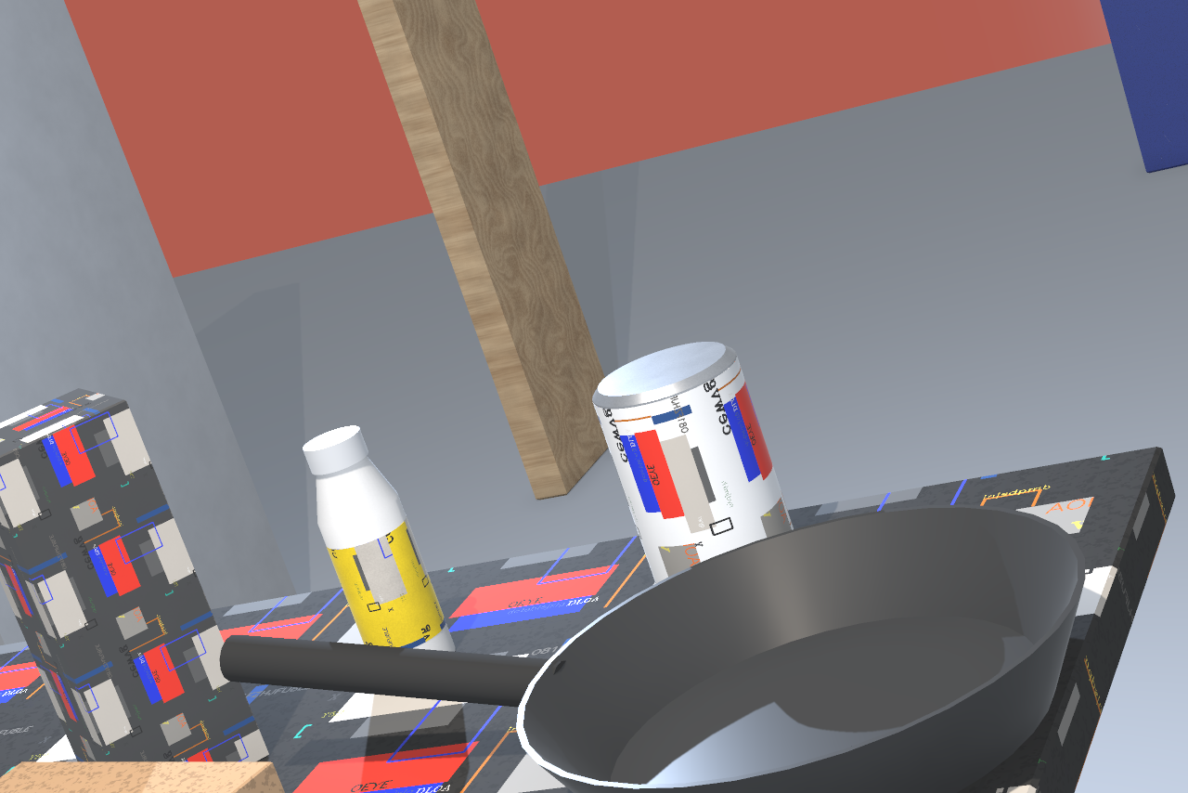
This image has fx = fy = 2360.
Say how far the can at (690, 455) is from the pan at (772, 662). (in inches) Number only.

4.9

Need depth of the can at (690, 455) from the camera. (in inches) Number only.

44.4

depth of the pan at (772, 662)
(in inches) Number only.

41.2

camera to the bottle at (373, 547) distance pls
(in inches) Number only.

45.8

How far is it from the surface at (161, 448) over to the bottle at (373, 547) in inches? Number only.

77.4

